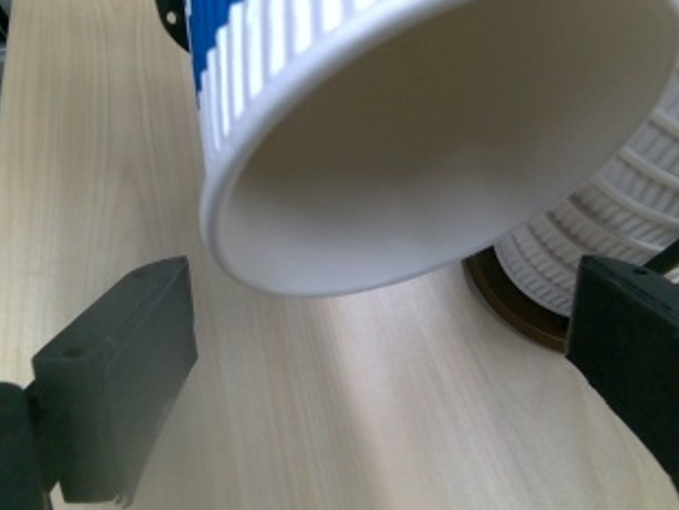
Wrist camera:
> Determine whether the spot at (x=165, y=216) is positioned at a distance of less than 0.1 m from the camera. Answer yes or no.
no
> Checking: how far is the spot at (x=78, y=385) from my camera right now? In m, please.
0.063
> Depth to the spot at (x=29, y=170), please. In m, please.
0.256
> Depth to the spot at (x=662, y=106), please. In m, please.
0.126
